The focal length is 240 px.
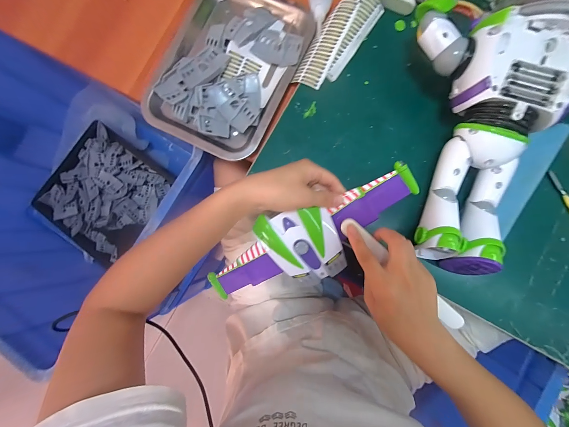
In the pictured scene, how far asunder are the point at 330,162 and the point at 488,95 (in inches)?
6.91

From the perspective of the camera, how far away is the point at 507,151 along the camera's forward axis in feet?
0.870

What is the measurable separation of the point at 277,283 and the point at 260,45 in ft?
1.290

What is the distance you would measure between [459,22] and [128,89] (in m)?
0.498

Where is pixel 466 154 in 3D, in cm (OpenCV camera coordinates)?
(20.6, -6.7, 27.7)

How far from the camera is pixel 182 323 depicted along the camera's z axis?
101.3 centimetres

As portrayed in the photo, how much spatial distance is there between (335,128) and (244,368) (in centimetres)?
38.0

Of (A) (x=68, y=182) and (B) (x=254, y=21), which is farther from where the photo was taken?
(A) (x=68, y=182)

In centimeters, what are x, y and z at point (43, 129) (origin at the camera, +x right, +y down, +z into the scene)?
(-68.9, -23.9, 69.9)

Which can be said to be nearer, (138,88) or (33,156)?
(138,88)

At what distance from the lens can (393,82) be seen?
33.9 cm

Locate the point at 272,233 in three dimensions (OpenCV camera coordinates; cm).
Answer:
(-1.4, 2.4, 29.6)

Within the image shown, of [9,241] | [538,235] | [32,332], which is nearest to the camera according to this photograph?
[538,235]

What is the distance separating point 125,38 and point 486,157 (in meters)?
0.531

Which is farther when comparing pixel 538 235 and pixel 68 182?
pixel 68 182

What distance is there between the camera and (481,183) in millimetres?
291

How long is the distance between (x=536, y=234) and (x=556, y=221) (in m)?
0.031

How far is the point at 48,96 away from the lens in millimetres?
676

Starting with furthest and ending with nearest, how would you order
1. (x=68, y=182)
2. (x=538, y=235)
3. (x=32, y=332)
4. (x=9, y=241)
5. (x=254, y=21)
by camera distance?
(x=68, y=182)
(x=9, y=241)
(x=32, y=332)
(x=254, y=21)
(x=538, y=235)

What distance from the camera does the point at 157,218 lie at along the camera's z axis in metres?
0.397

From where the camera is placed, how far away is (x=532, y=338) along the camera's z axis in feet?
0.971

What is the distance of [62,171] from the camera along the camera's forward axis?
0.696m

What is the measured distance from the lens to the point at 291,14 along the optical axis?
1.202 feet
